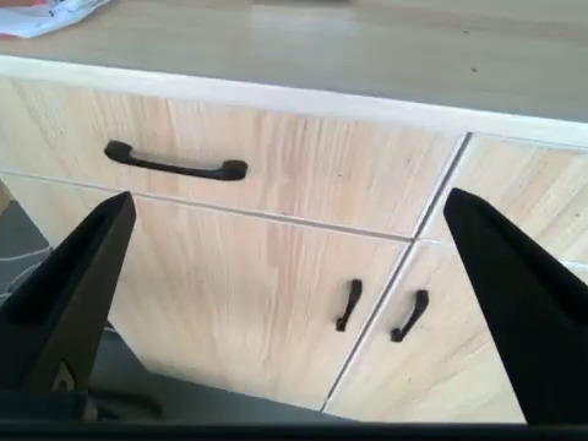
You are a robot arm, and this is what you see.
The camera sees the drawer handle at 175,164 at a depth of 352 millimeters.
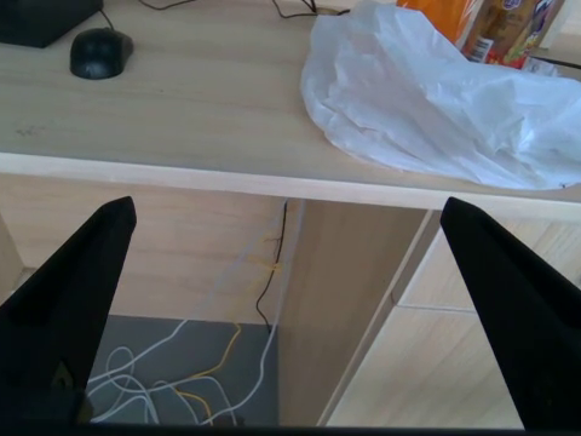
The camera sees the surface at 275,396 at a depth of 1079 millimeters.
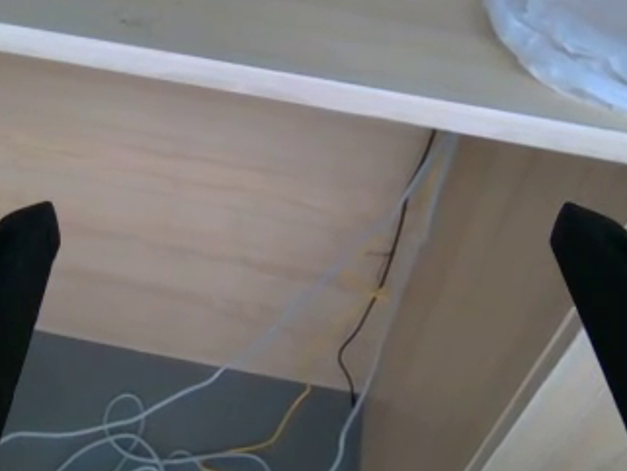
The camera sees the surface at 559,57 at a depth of 401 millimeters.
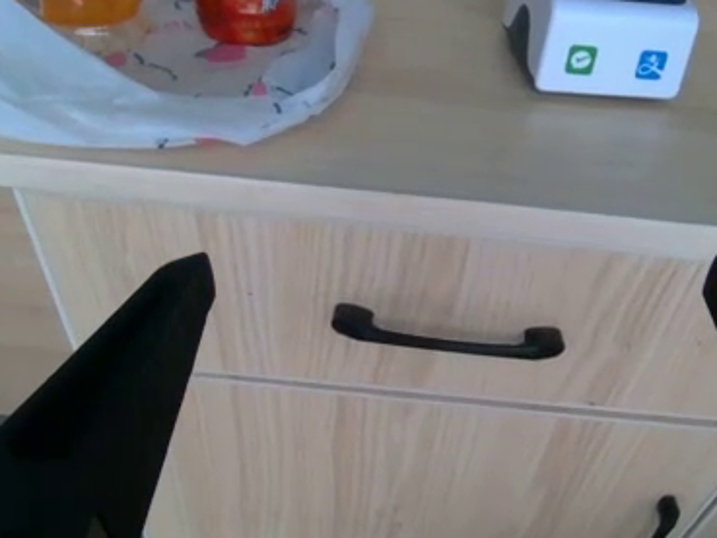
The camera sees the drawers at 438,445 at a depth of 429 millimeters.
